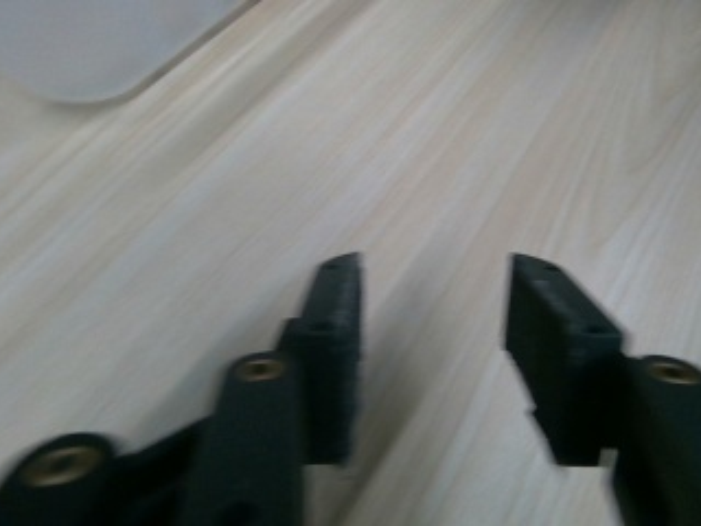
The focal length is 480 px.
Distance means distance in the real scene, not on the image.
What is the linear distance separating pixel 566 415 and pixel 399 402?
65 mm

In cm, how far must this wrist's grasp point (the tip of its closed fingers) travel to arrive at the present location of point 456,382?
3.8

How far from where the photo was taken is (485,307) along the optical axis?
0.145 metres

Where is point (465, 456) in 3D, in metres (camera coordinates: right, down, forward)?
(0.032, 0.053, 0.128)

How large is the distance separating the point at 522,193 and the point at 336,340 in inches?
4.47

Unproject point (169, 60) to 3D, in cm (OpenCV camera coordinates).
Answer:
(-6.1, -6.8, 16.6)

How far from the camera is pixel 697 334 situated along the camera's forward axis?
14.9cm

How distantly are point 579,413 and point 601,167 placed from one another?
131 millimetres

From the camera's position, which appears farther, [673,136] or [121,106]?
[673,136]

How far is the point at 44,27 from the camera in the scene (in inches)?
6.45

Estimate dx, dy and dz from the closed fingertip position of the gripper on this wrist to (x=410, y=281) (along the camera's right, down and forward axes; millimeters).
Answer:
(-1, -2, 34)

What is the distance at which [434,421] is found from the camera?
0.131 metres

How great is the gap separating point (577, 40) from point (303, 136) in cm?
13.0

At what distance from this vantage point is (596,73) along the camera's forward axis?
0.624 feet

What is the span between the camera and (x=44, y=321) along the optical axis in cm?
13.2

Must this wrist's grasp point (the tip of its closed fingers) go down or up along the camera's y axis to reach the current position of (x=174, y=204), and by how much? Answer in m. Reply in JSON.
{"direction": "up", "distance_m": 0.025}

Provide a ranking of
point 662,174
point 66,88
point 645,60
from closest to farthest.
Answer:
point 66,88 → point 662,174 → point 645,60

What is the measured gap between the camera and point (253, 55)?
0.172m

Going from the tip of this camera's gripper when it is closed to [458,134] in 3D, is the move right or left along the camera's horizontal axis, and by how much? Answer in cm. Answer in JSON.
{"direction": "right", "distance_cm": 1.9}

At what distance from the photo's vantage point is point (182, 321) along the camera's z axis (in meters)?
0.135

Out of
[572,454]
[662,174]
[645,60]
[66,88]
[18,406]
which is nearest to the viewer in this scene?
[572,454]

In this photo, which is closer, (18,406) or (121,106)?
(18,406)

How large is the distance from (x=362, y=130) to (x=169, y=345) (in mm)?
92

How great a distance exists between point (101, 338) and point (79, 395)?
0.015 metres

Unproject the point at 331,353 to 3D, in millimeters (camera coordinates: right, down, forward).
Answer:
(-3, 14, 76)

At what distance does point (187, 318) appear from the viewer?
13.5 cm

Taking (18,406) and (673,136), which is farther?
(673,136)
